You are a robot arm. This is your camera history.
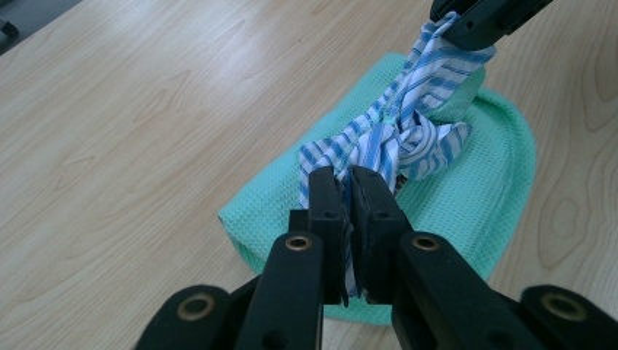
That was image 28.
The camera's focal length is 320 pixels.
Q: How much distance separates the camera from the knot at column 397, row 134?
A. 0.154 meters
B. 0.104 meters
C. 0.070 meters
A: B. 0.104 meters
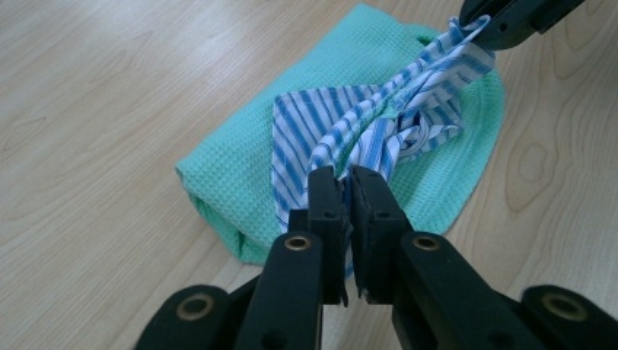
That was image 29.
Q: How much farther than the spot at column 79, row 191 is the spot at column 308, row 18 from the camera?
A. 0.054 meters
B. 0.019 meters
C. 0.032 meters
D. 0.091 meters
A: A. 0.054 meters
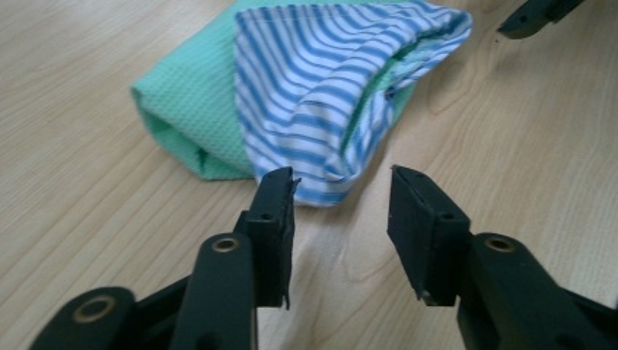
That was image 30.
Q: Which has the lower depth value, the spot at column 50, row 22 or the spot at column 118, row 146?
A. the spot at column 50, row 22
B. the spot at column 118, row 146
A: B. the spot at column 118, row 146
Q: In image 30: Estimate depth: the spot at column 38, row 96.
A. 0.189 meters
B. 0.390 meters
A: A. 0.189 meters
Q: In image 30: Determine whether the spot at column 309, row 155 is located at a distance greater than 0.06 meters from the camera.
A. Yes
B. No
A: A. Yes
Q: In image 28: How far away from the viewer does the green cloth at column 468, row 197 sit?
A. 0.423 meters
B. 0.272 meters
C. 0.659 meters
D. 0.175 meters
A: D. 0.175 meters
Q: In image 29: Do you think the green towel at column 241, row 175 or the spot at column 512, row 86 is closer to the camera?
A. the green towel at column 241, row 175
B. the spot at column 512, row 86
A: A. the green towel at column 241, row 175
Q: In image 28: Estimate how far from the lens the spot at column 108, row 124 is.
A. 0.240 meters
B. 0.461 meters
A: A. 0.240 meters
